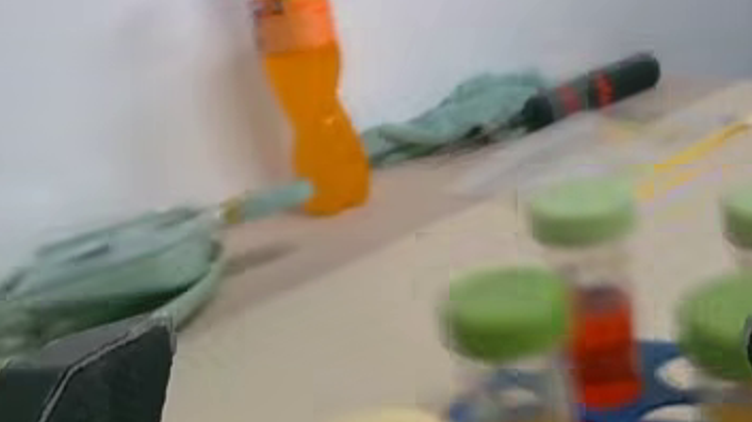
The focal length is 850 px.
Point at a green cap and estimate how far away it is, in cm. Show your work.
Location: (505, 314)
Opposite edges: (443, 324), (567, 304)
Span in pixels = sqrt((567 - 443)^2 + (324 - 304)^2) = 126 px
True span ≈ 3.3 cm
Depth = focal length * true span / span in pixels = 850 * 3.3 / 126 = 22.3 cm
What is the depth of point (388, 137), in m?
0.774
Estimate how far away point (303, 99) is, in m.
0.658
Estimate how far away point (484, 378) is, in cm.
22.6
